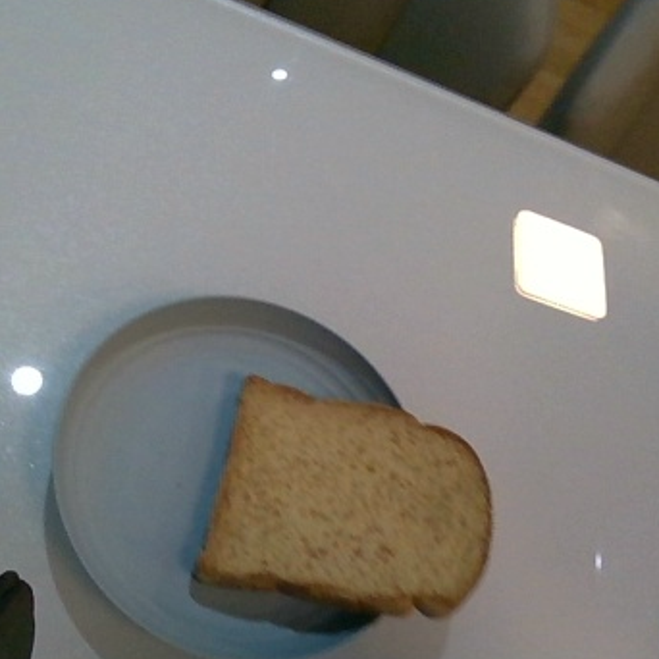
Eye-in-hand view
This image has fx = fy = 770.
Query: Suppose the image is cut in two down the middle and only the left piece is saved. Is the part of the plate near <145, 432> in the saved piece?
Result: yes
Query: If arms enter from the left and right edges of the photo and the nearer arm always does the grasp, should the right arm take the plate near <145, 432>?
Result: no
